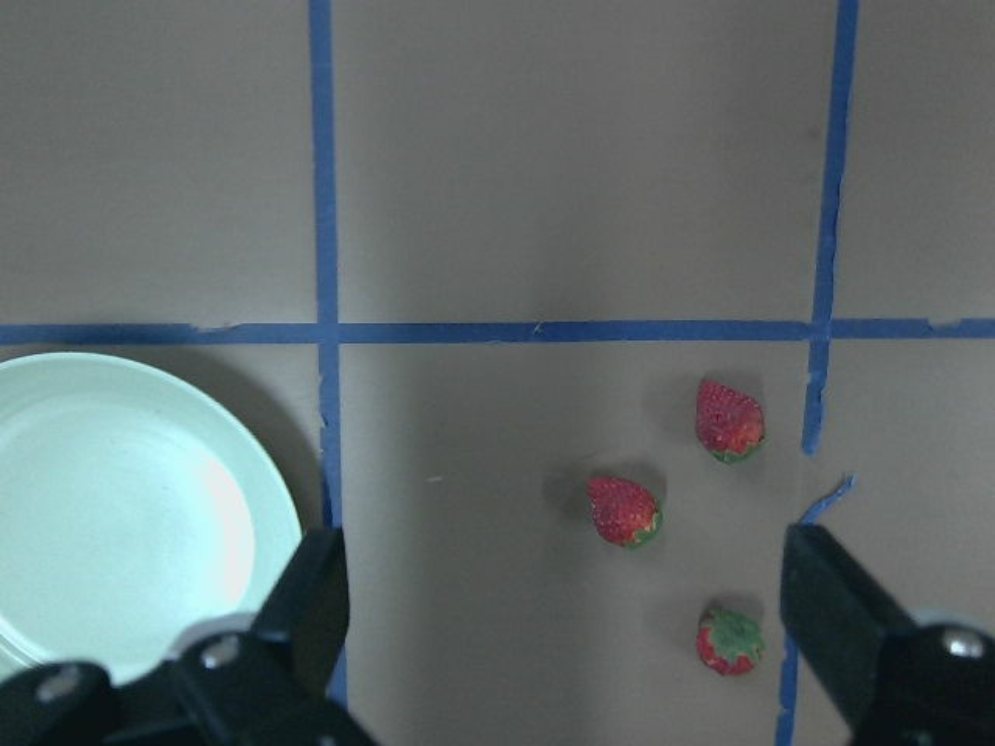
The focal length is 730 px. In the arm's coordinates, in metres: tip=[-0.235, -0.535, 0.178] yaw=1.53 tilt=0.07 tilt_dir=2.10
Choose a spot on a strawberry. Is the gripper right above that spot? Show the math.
Strawberry: at (731, 415)
Where the gripper would land: (519, 382)
Error right in the picture ≈ 0.097 m
Error up in the picture ≈ -0.013 m
Picture right, in the arm's axes = (cos(yaw), sin(yaw)) = (cos(1.53), sin(1.53)) = (0.041, 0.999)
Picture up, in the arm's axes = (-sin(yaw), cos(yaw)) = (-0.999, 0.041)
Move = error right × picture right + error up × picture up = 0.097 × (0.041, 0.999) + (-0.013) × (-0.999, 0.041) = (0.017, 0.096) m
New position = tip + move = (-0.235, -0.535) + (0.017, 0.096) = (-0.218, -0.439) m
Length of the move = √(0.017² + 0.096²) = 0.097 m
Lined up (within 0.02 m)? 0.097 ≥ 0.02, so no
